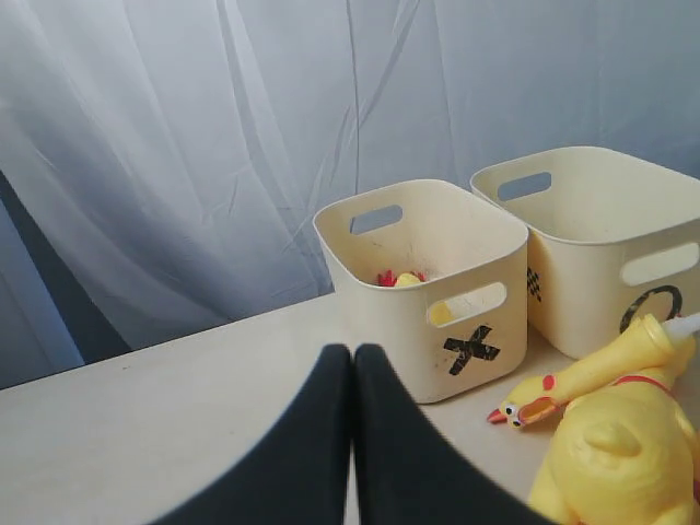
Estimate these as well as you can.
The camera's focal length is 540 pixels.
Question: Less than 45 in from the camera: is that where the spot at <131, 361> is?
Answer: yes

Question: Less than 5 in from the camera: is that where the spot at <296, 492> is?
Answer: yes

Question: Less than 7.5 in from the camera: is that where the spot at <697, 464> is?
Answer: no

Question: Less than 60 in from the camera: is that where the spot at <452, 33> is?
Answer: yes

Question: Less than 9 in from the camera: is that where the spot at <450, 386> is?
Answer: no

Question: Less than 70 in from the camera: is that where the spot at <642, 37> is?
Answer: yes

